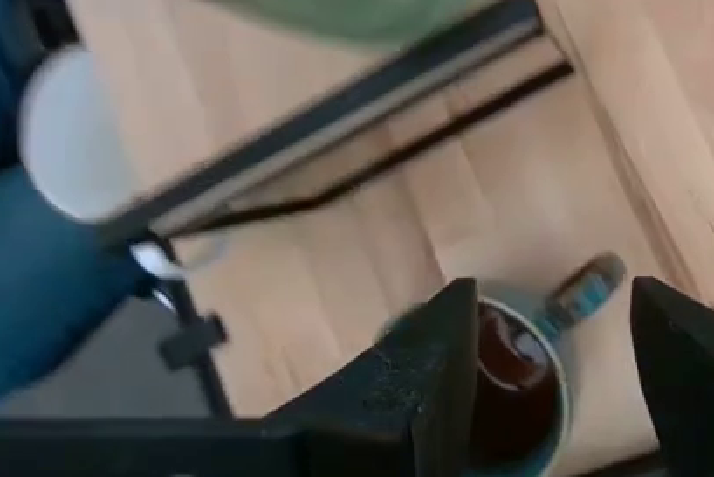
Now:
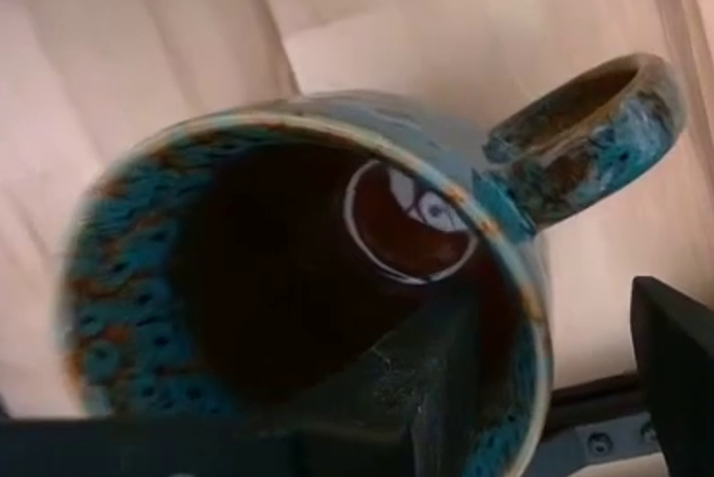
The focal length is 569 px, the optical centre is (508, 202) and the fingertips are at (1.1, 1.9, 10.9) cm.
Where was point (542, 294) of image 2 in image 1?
[567, 368]
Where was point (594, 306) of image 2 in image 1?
[619, 412]
